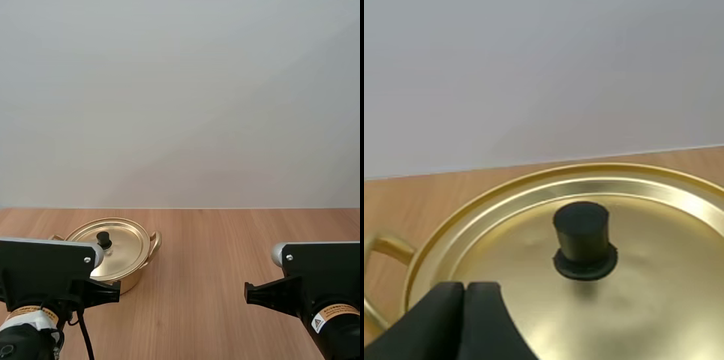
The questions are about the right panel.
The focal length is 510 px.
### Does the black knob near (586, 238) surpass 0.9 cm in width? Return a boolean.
true

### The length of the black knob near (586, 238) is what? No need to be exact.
about 3 cm

